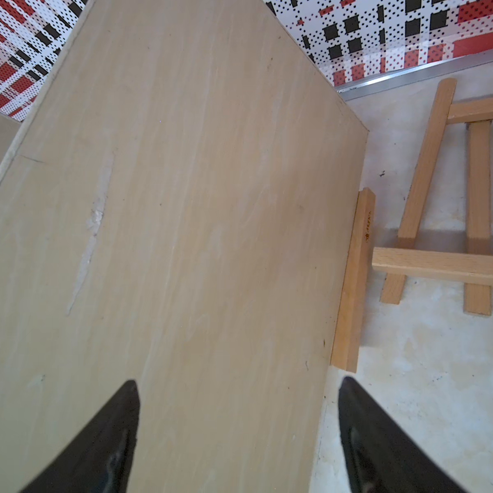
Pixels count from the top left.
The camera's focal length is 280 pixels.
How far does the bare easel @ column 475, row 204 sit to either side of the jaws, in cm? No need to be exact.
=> 27 centimeters to the right.
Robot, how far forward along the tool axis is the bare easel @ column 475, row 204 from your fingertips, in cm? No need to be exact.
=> 23 centimeters.
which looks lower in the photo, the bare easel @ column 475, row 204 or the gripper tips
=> The gripper tips.
